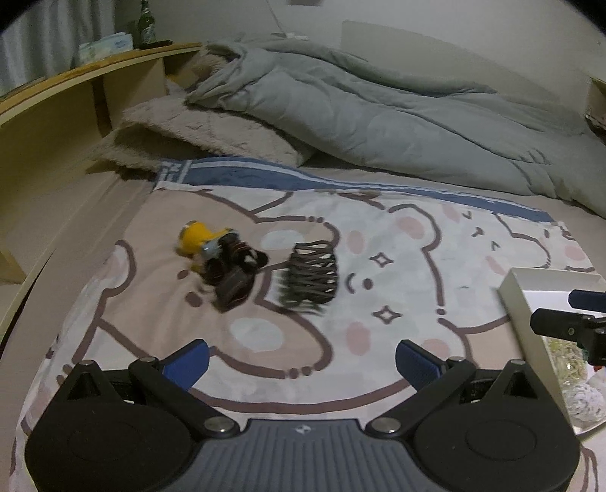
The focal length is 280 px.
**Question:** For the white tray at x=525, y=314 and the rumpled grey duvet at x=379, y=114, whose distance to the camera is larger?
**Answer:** rumpled grey duvet

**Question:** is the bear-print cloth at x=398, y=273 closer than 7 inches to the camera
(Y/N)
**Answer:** N

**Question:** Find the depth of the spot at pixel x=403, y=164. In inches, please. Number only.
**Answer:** 24.1

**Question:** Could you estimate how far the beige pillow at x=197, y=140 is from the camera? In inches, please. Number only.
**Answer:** 19.2

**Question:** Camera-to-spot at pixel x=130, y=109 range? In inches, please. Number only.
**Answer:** 17.7

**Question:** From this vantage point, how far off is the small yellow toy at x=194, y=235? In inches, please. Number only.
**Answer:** 14.5

